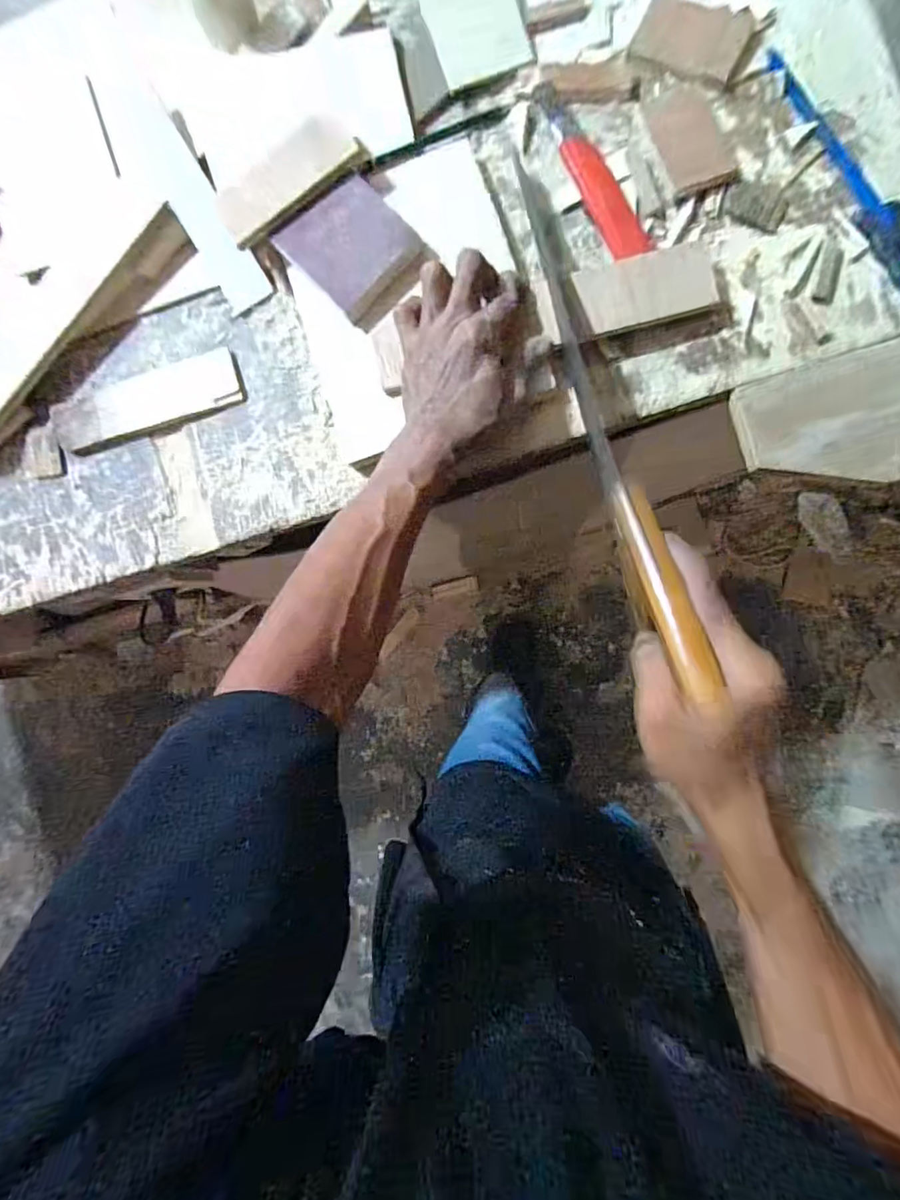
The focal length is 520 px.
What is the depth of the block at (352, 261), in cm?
40.3
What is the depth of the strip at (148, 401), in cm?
44.7
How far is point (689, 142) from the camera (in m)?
0.40
